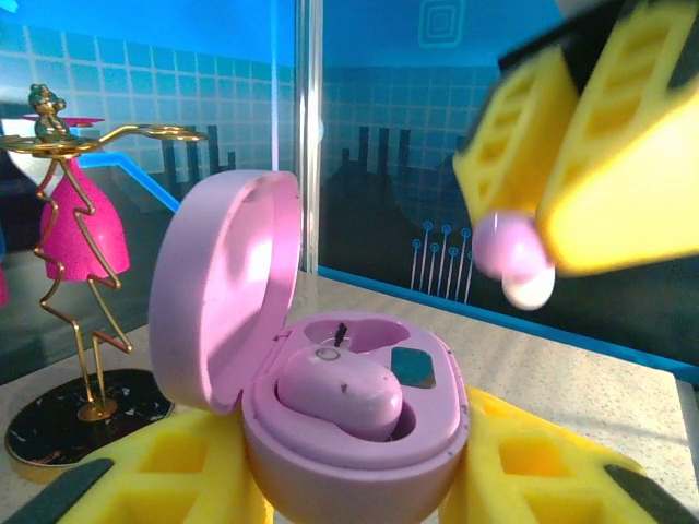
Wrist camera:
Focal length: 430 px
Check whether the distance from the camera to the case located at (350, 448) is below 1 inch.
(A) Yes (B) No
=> (B)
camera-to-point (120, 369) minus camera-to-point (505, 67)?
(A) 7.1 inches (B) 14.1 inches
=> (B)
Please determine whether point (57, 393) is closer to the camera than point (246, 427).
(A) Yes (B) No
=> (B)
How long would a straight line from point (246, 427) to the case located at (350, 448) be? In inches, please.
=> 0.7 inches
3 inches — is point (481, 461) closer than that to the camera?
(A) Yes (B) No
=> (A)
